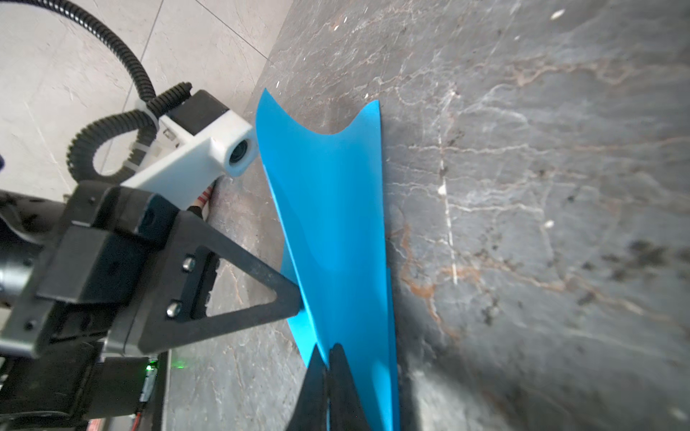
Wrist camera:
Q1. From this vantage point, how far off is the spot at 79,279? Measure in inches. Number only.
A1. 3.6

Q2. From where the camera stands, is the spot at 460,53 or the spot at 202,372 closer?
A2. spot at 460,53

Q3. For this image, determine the depth of the spot at 231,245. Measure in inches. Number only.
A3. 5.3

Q4. Now find how far the spot at 379,250 is from the spot at 79,279. Measure in inches. Number only.
A4. 4.7

Q5. 2 in: is the spot at 438,146 farther than that from the camera? Return a boolean.
A5. True

Q6. Looking at this photo, would you say the spot at 322,70 is nearer to the camera than the spot at 379,250? Return a boolean.
A6. False

